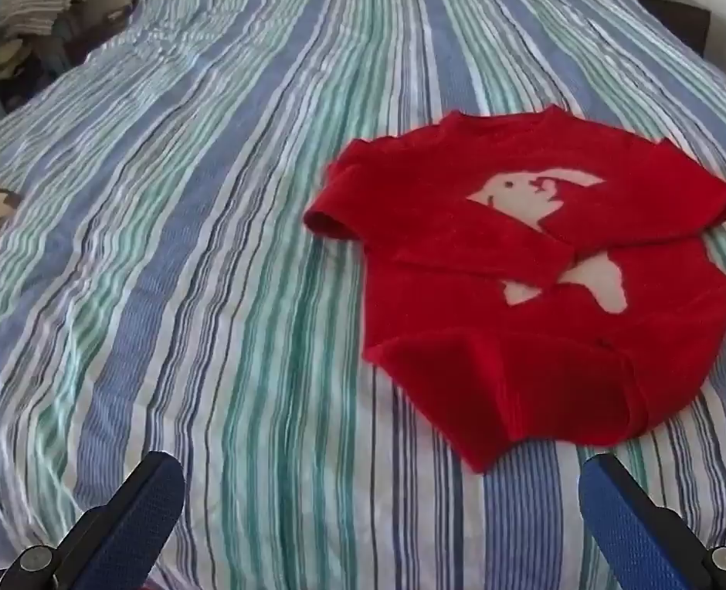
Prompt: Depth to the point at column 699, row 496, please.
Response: It's 0.253 m away.

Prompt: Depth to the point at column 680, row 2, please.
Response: It's 1.193 m away.

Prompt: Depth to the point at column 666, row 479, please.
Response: It's 0.265 m away.

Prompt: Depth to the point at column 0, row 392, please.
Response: It's 0.370 m away.

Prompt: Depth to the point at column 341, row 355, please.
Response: It's 0.366 m away.

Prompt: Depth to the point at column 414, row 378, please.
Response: It's 0.314 m away.

